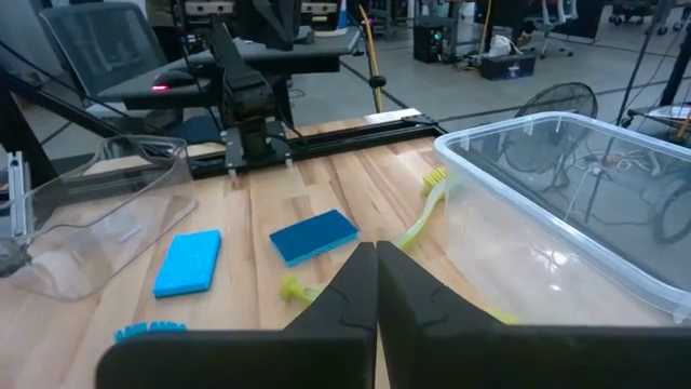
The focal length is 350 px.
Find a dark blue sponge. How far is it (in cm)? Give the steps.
Pixel: (315, 236)
Edges: (279, 251), (348, 221)
Apparent span = √((348 - 279)² + (251 - 221)²) = 75 px
Physical span ≈ 10.3 cm
Distance = focal length × physical span / apparent span = 350 × 10.3 / 75 = 48.1 cm
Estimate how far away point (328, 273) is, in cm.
42.1
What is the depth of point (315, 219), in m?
0.499
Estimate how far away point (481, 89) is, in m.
3.727
